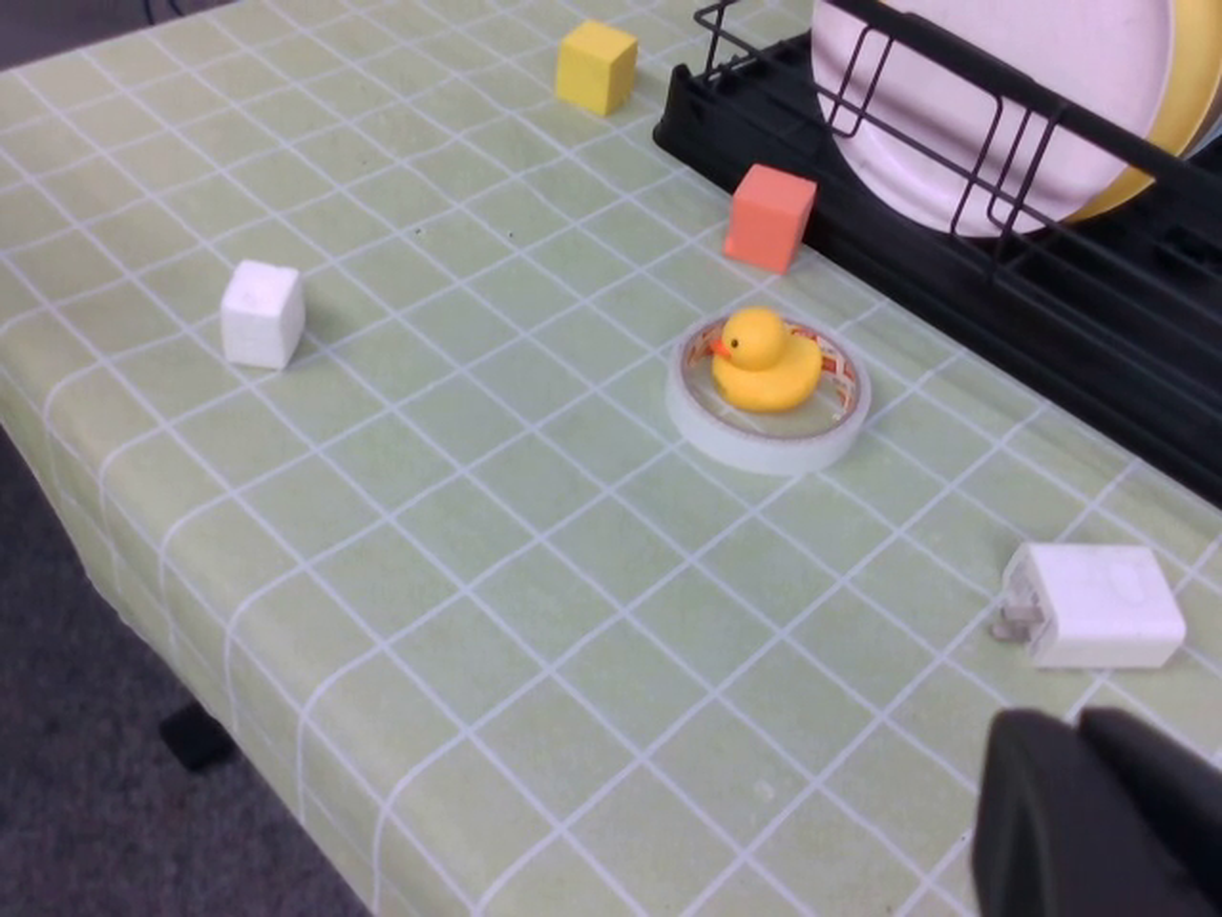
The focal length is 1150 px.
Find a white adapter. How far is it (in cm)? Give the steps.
Pixel: (1093, 602)
Edge pixels: (998, 603), (1179, 609)
Size in the image = sqrt((1179 - 998)**2 + (609 - 603)**2) = 181 px
Actual size ~ 6.8 cm
Depth = focal length * actual size / size in the image = 1150 * 6.8 / 181 = 43.2 cm
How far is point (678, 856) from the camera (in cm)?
38.7
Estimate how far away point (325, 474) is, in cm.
47.3
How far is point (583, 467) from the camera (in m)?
0.490
